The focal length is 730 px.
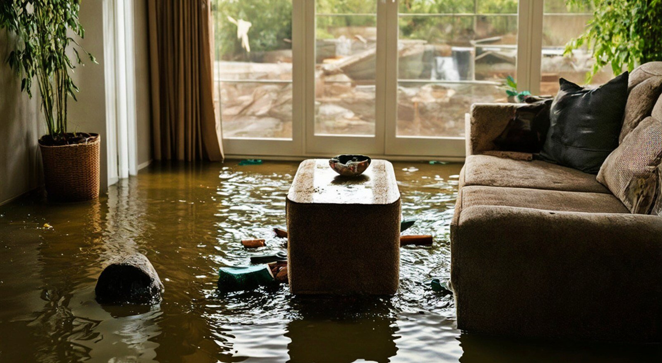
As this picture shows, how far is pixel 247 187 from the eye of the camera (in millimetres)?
5055

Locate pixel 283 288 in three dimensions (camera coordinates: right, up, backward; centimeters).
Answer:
(-20, -44, -301)

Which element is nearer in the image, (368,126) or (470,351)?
(470,351)

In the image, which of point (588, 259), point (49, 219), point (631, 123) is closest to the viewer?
point (588, 259)

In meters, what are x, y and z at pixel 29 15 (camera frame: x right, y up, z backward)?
(-1.76, 0.97, -4.28)

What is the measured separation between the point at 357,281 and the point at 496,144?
163 centimetres

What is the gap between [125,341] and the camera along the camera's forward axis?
2.48 meters

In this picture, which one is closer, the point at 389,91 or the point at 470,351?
the point at 470,351

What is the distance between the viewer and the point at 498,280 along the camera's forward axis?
2443 mm

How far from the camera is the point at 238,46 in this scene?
6082 millimetres

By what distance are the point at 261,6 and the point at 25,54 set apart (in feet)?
7.32

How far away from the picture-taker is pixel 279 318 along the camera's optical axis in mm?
2695

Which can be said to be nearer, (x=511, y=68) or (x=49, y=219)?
(x=49, y=219)

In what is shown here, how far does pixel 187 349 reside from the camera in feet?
7.98

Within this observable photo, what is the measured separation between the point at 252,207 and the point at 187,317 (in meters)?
1.75

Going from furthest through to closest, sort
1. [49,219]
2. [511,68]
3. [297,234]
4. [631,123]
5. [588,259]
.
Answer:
[511,68] > [49,219] > [631,123] > [297,234] > [588,259]

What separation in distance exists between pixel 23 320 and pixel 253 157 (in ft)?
12.0

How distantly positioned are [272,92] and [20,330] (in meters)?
3.83

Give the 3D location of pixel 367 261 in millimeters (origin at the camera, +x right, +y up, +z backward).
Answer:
(146, -315, -2889)

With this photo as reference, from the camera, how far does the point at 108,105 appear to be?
5.02 metres

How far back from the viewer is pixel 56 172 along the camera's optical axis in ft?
14.7

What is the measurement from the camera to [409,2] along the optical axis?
5895 millimetres

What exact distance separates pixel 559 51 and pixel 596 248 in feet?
12.4
